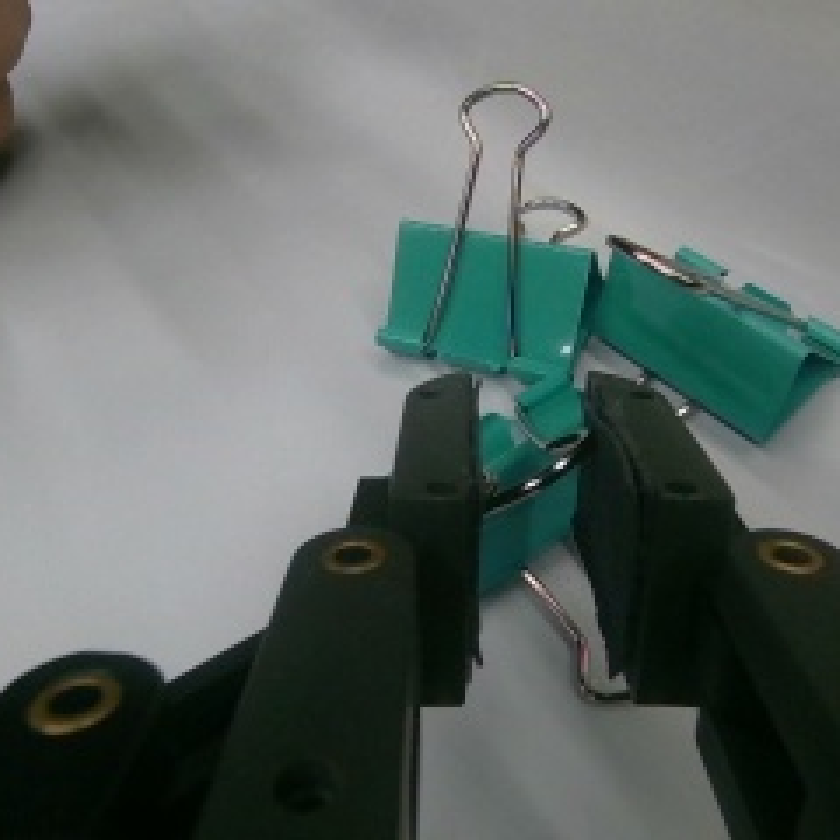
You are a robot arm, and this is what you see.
1. Can I get the width of the green binder clip at [719, 341]? Round it. Reply in plain English.
My estimate is 0.02 metres.
2. What's the range from the camera to the green binder clip at [719, 341]? Round it. Reply in plain English.
The camera is 0.13 metres from the green binder clip at [719, 341].
3. How much length does the green binder clip at [719, 341] have? Round it. Reply in plain English.
My estimate is 0.04 metres.
